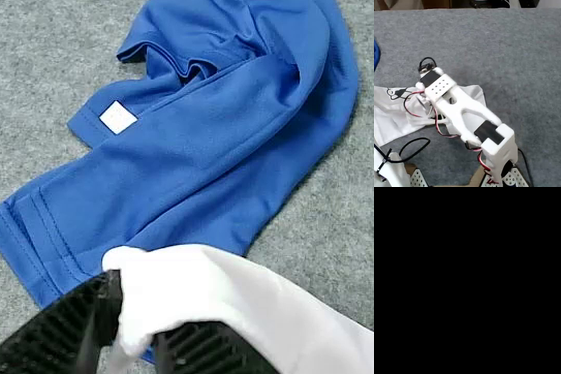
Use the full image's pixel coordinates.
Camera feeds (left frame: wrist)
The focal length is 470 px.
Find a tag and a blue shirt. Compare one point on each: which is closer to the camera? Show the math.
Tag: pixel (117, 118), depth ≈ 30.2 cm
Blue shirt: pixel (242, 129), depth ≈ 26.0 cm
Comparison: 26.0 < 30.2
Answer: blue shirt
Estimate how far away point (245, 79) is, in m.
0.267
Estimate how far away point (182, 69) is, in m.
0.304
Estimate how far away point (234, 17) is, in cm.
31.2
